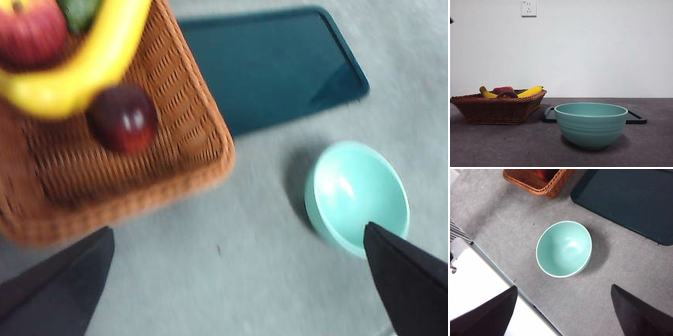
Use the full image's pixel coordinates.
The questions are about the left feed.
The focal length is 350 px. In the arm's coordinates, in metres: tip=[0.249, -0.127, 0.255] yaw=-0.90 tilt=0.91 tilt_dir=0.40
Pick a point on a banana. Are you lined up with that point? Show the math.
Banana: pixel (87, 47)
Going straight down, the gripper lands at: (157, 302)
Error right in the picture ≈ -0.096 m
Error up in the picture ≈ 0.212 m
Picture right, in the arm's axes = (cos(yaw), sin(yaw)) = (cos(-0.90), sin(-0.90)) = (0.622, -0.783)
Picture up, in the arm's axes = (-sin(yaw), cos(yaw)) = (0.783, 0.622)
Move = error right · picture right + error up · picture up = -0.096 · (0.622, -0.783) + 0.212 · (0.783, 0.622) = (0.106, 0.207) m
Target = tip + move = (0.249, -0.127) + (0.106, 0.207) = (0.355, 0.080) m
Length of the move = √(0.106² + 0.207²) = 0.233 m
Lined up (within 0.02 m)? 0.233 ≥ 0.02, so no
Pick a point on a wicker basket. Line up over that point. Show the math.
Wicker basket: pixel (180, 128)
Going straight down, the gripper lands at: (157, 302)
Error right in the picture ≈ 0.003 m
Error up in the picture ≈ 0.163 m
Picture right, in the arm's axes = (cos(yaw), sin(yaw)) = (cos(-0.90), sin(-0.90)) = (0.622, -0.783)
Picture up, in the arm's axes = (-sin(yaw), cos(yaw)) = (0.783, 0.622)
Move = error right · picture right + error up · picture up = 0.003 · (0.622, -0.783) + 0.163 · (0.783, 0.622) = (0.129, 0.099) m
Target = tip + move = (0.249, -0.127) + (0.129, 0.099) = (0.378, -0.028) m
Length of the move = √(0.129² + 0.099²) = 0.163 m
Already lined up (within 0.02 m)? 0.163 ≥ 0.02, so no
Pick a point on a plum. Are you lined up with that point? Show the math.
Plum: pixel (123, 118)
Going straight down, the gripper lands at: (157, 302)
Error right in the picture ≈ -0.053 m
Error up in the picture ≈ 0.134 m
Picture right, in the arm's axes = (cos(yaw), sin(yaw)) = (cos(-0.90), sin(-0.90)) = (0.622, -0.783)
Picture up, in the arm's axes = (-sin(yaw), cos(yaw)) = (0.783, 0.622)
Move = error right · picture right + error up · picture up = -0.053 · (0.622, -0.783) + 0.134 · (0.783, 0.622) = (0.072, 0.125) m
Target = tip + move = (0.249, -0.127) + (0.072, 0.125) = (0.321, -0.002) m
Length of the move = √(0.072² + 0.125²) = 0.144 m
Lined up (within 0.02 m)? 0.144 ≥ 0.02, so no
